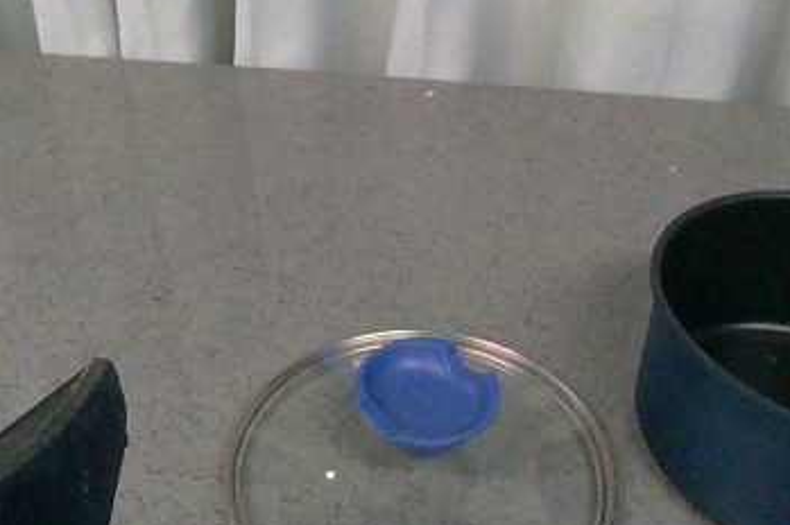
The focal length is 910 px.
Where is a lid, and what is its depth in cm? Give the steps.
Position in the image: (424, 489)
Edge pixels: (234, 468), (612, 508)
Size in pixels = √((612 − 234)² + (508 − 468)²) = 380 px
True size ≈ 16.5 cm
Depth = focal length × true size / size in pixels = 910 × 16.5 / 380 = 39.5 cm
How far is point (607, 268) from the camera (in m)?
0.535
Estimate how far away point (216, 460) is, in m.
0.404
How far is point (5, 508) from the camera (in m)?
0.075
